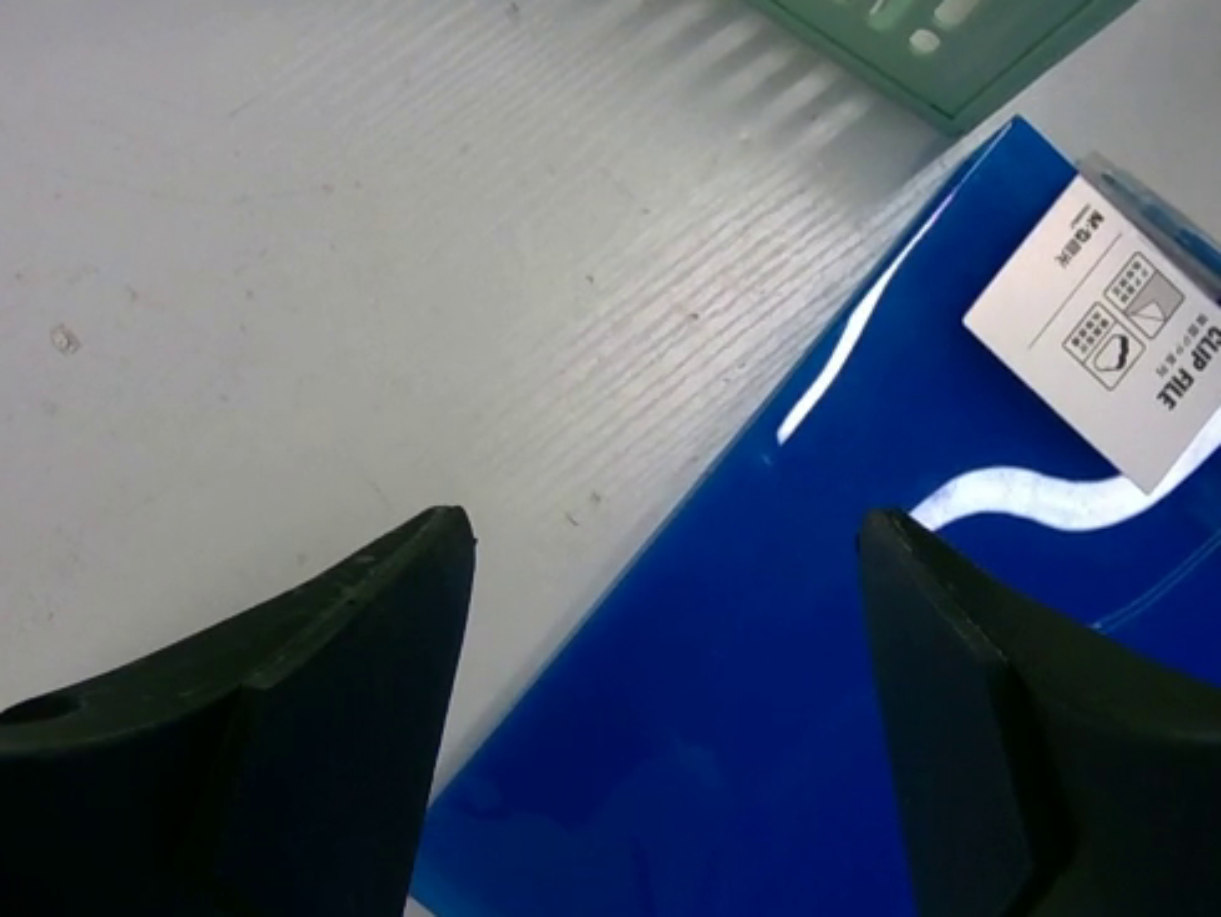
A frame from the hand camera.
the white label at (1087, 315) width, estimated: 6.9 centimetres.
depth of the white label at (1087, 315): 25.1 centimetres.
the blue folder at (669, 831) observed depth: 23.2 centimetres.
